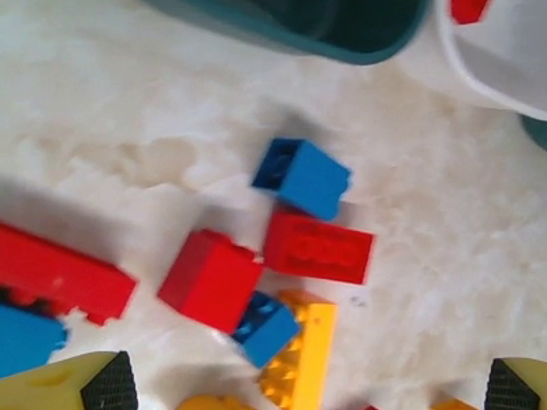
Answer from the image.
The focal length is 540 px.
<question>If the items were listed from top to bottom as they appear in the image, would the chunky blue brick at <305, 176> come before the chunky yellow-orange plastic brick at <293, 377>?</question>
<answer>yes</answer>
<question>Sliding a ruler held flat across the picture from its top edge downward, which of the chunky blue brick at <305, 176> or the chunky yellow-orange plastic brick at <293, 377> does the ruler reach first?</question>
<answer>the chunky blue brick</answer>
